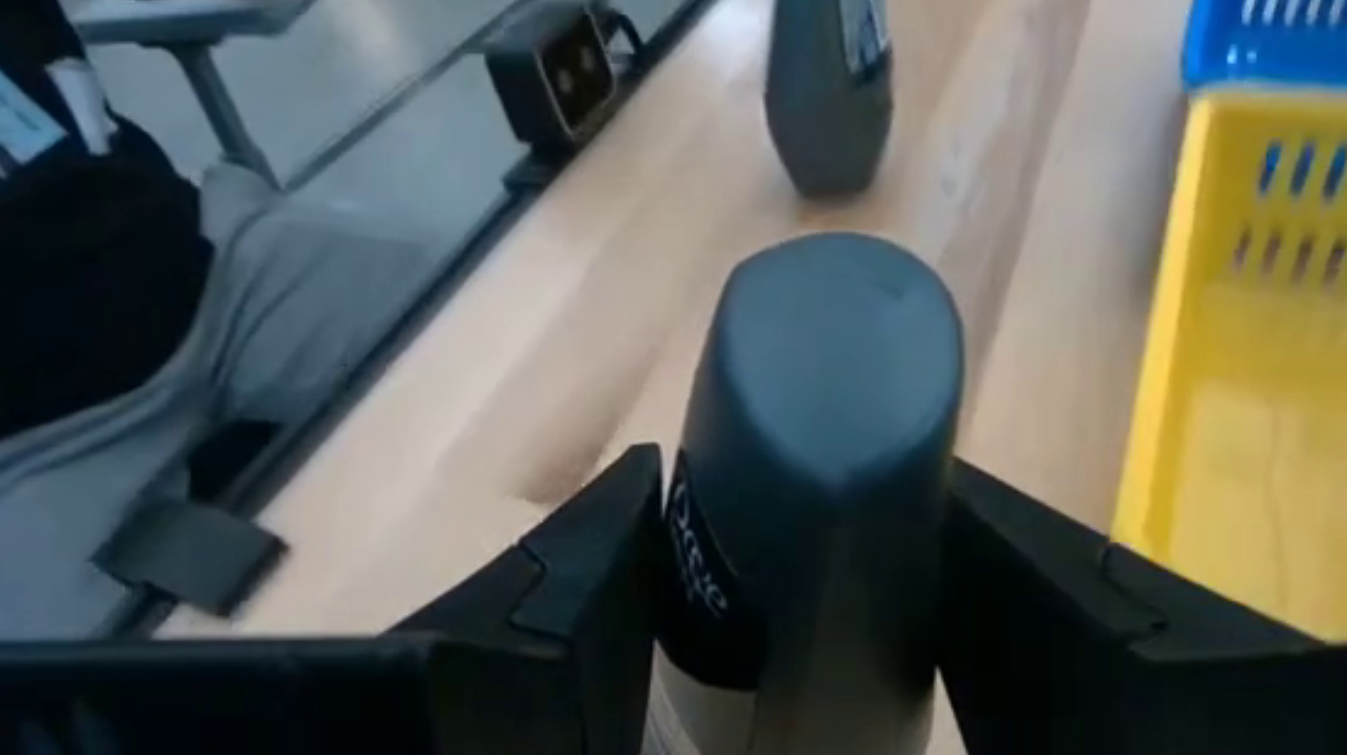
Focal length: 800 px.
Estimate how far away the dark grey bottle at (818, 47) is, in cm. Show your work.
Actual size: about 3.7 cm
Edge pixels: (771, 47), (888, 47)
Apparent size = 888 - 771 = 117 px
Depth = focal length * actual size / apparent size = 800 * 3.7 / 117 = 25.3 cm
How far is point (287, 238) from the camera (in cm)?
71.8
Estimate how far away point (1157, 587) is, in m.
0.066
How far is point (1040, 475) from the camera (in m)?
0.197
